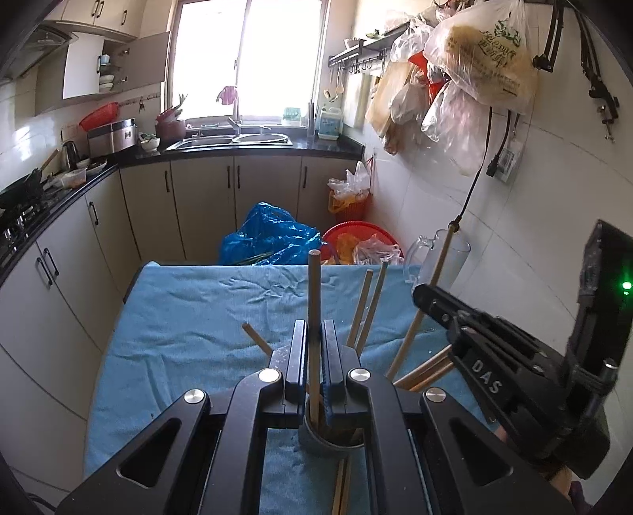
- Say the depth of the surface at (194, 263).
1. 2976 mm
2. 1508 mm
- 2
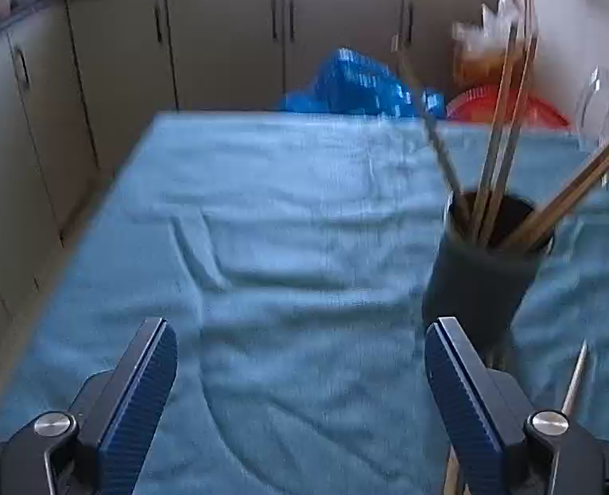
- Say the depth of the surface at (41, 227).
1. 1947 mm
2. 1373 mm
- 2
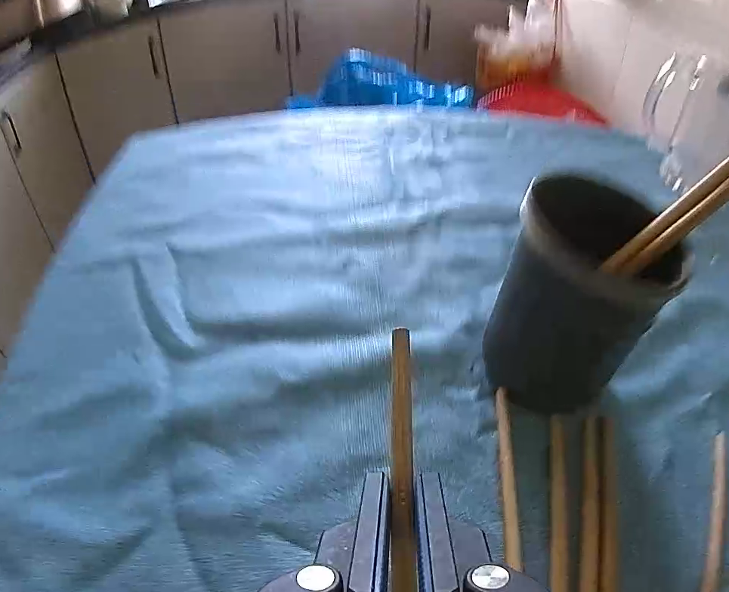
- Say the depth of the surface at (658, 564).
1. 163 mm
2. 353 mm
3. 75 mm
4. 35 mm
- 1
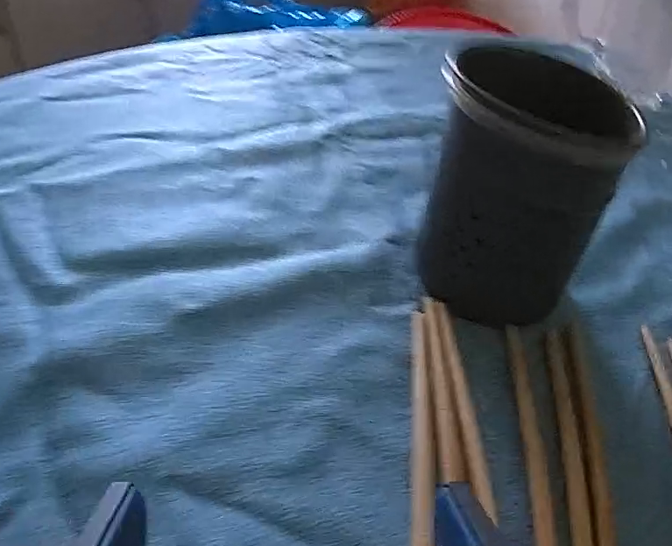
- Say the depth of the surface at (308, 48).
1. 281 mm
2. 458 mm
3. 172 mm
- 2
